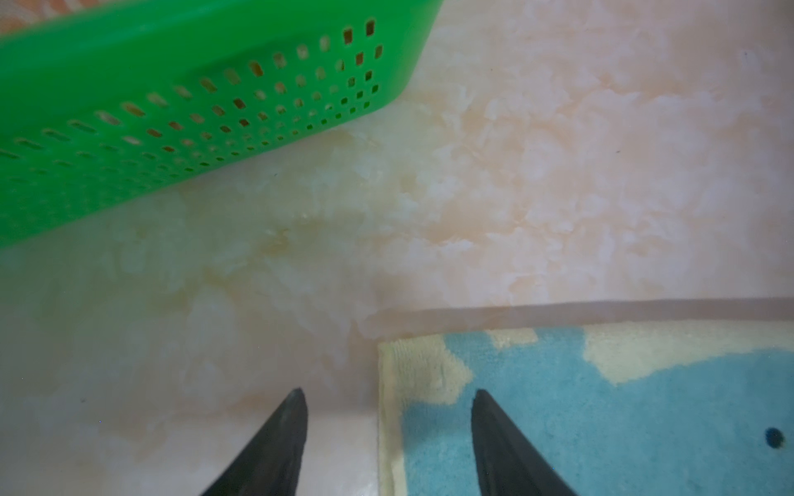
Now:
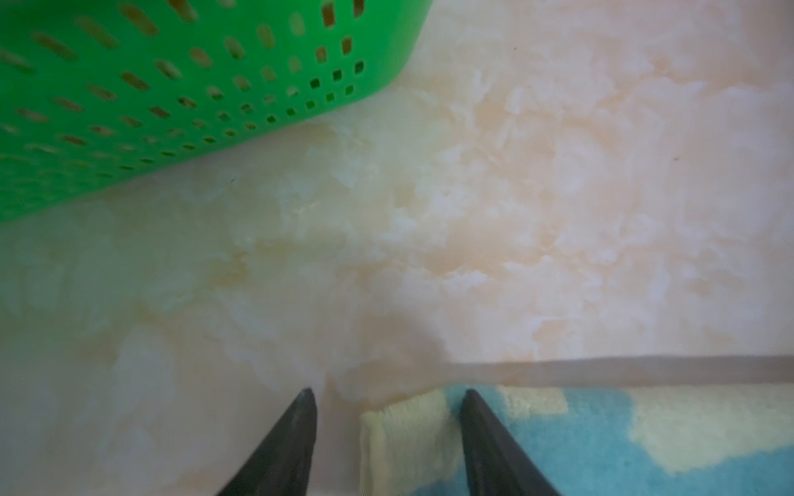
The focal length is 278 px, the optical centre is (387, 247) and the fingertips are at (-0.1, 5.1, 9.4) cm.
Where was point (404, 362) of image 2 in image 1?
[411, 308]
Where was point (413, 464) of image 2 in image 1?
[413, 377]
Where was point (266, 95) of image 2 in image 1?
[311, 109]
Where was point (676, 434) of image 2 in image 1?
[617, 353]
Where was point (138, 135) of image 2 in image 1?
[206, 145]
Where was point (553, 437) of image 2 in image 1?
[529, 361]
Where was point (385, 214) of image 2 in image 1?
[393, 198]
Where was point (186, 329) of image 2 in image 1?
[243, 287]
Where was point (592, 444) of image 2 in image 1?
[557, 365]
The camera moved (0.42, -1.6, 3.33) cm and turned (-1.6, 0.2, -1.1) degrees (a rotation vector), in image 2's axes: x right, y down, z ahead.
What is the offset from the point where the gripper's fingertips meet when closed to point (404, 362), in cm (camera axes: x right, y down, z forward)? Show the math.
Same point in image 1: (411, 308)
Lens distortion: small
Corrected for the turn = (411, 308) rotated by (1.6, -0.2, 1.1) degrees = (409, 300)
Disparity in y = 300 - 362 = -62 px
Pixels from centre = 300 - 247 = 53 px
Depth = (focal length * move down - pixels from centre * move ahead) / disparity = (278 * (-1.6) - 53 * 3.33) / (-62) = (-444.8 - 176.49) / (-62) = -621.29 / (-62) = 10.0 cm
Right of the camera ~ 0.6 cm
Down from the camera ~ 3.9 cm
Offset = (right, down, depth) - fingertips = (0.6, 3.9, 10.0) - (-0.1, 5.1, 9.4) = (0.7, -1.2, 0.6) cm
If I closed now, would that point be between the fingertips? maybe
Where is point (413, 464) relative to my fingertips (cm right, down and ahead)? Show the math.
Same point in image 1: (413, 377)
Lens distortion: small
Corrected for the turn = (413, 377) rotated by (1.6, -0.2, 1.1) degrees = (409, 368)
Disparity in y = 368 - 464 = -96 px
Pixels from centre = 368 - 247 = 121 px
Depth = (focal length * move down - pixels from centre * move ahead) / disparity = (278 * (-1.6) - 121 * 3.33) / (-96) = (-444.8 - 402.93) / (-96) = -847.73 / (-96) = 8.8 cm
Right of the camera ~ 0.8 cm
Down from the camera ~ 6.5 cm
Offset = (right, down, depth) - fingertips = (0.8, 6.5, 8.8) - (-0.1, 5.1, 9.4) = (0.9, 1.4, -0.6) cm
If I closed now, would that point be between the fingertips? yes
